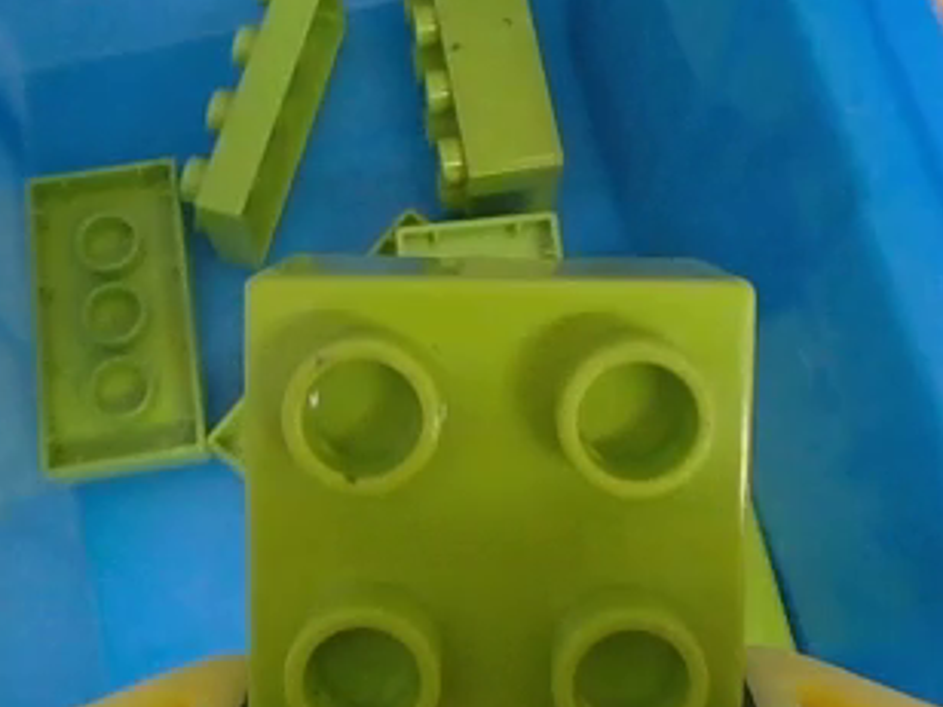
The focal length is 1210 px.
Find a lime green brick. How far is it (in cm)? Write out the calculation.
Location: (500, 552)
Opposite edges: (252, 635), (742, 635)
Span in the image = 742 - 252 = 490 px
Actual span ≈ 3.1 cm
Depth = focal length × actual span / span in the image = 1210 × 3.1 / 490 = 7.7 cm
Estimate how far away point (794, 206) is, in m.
0.177
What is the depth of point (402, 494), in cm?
7.5
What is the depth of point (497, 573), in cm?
7.5
